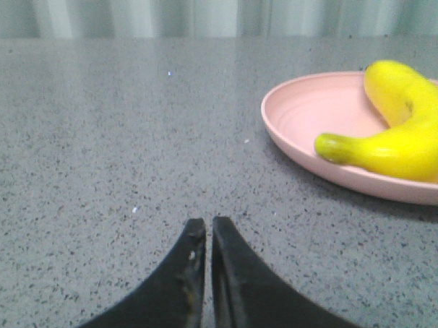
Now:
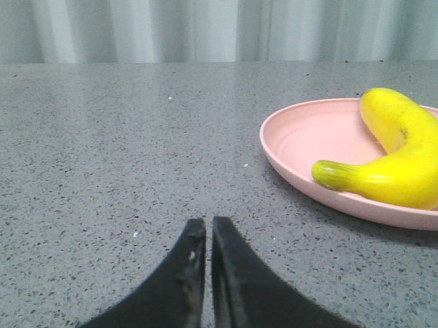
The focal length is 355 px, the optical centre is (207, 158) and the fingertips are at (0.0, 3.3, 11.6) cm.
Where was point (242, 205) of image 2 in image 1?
[242, 181]
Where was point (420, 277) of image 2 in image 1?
[422, 252]
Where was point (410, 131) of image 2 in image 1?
[416, 104]
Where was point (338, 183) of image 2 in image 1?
[341, 157]
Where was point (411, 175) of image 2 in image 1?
[416, 148]
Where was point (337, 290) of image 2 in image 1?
[339, 264]
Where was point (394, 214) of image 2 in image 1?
[397, 189]
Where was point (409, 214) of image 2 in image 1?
[413, 189]
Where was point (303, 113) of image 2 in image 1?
[305, 87]
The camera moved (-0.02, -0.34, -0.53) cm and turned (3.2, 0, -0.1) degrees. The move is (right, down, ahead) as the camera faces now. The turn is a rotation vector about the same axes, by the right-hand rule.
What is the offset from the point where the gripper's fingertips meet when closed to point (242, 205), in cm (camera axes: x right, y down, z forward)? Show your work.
Same point in image 1: (242, 181)
Lens distortion: small
With the camera's turn undone = (242, 181) rotated by (-3.2, 0, 0.1) degrees = (242, 201)
Parallax in y = 201 - 205 = -4 px, too small to triangulate
Depth by eye ≈ 24.9 cm
Right of the camera = (x - centre x) · depth / focal length = (242 - 207) · 24.9 / 355 = 2.5 cm
Down from the camera = (y - centre y) · depth / focal length = (205 - 158) · 24.9 / 355 = 3.3 cm
Offset = (right, down, depth) - fingertips = (2.5, 3.3, 24.9) - (0.0, 3.3, 11.6) = (2.5, 0.0, 13.3) cm
Between the fingers? no
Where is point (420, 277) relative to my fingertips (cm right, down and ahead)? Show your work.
Same point in image 1: (422, 252)
Lens distortion: small
With the camera's turn undone = (422, 252) rotated by (-3.2, 0, 0.1) degrees = (425, 274)
Parallax in x = 425 - 420 = 5 px, too small to triangulate
Depth by eye ≈ 19.2 cm
Right of the camera ≈ 11.4 cm
Down from the camera ≈ 6.3 cm
Offset = (right, down, depth) - fingertips = (11.4, 6.3, 19.2) - (0.0, 3.3, 11.6) = (11.4, 3.0, 7.6) cm
Between the fingers? no
